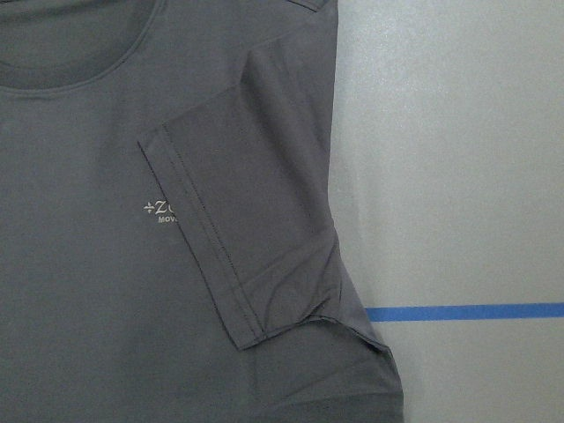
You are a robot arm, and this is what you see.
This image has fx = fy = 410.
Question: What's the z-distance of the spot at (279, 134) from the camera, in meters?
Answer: 0.296 m

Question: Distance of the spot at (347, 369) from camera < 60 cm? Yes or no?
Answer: yes

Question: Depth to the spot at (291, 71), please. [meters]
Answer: 0.302 m

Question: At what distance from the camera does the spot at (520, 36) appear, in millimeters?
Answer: 298 mm

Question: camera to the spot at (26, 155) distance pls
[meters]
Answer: 0.313 m

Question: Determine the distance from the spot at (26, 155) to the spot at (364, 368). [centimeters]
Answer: 29.8 cm

